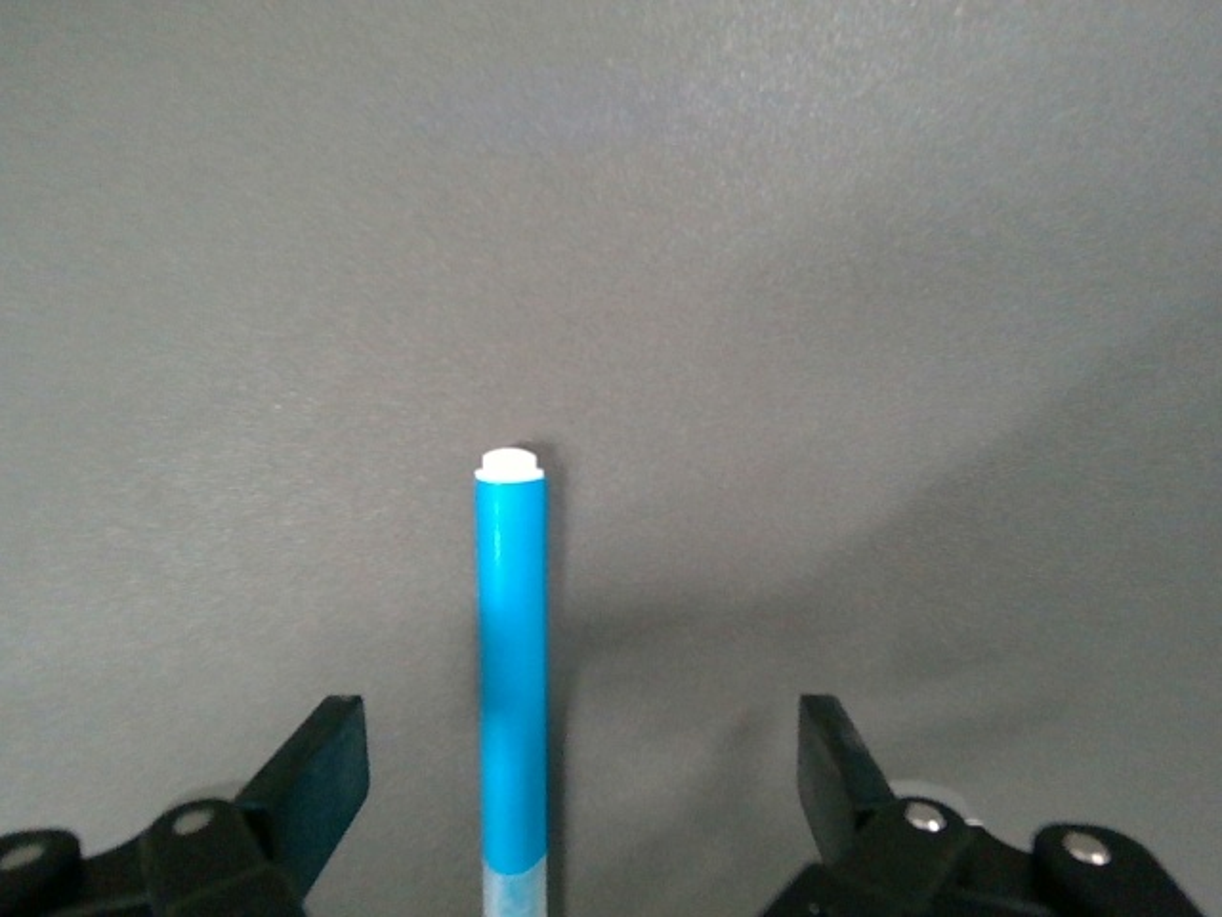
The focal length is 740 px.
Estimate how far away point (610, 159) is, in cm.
16.4
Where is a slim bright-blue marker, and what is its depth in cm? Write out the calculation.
Position in the image: (512, 671)
Endpoints: (482, 682), (547, 682)
Apparent span = 547 - 482 = 65 px
True span ~ 1.5 cm
Distance from the camera = focal length * true span / apparent span = 740 * 1.5 / 65 = 17.1 cm
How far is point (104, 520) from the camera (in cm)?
17.8
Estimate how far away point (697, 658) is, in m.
0.176
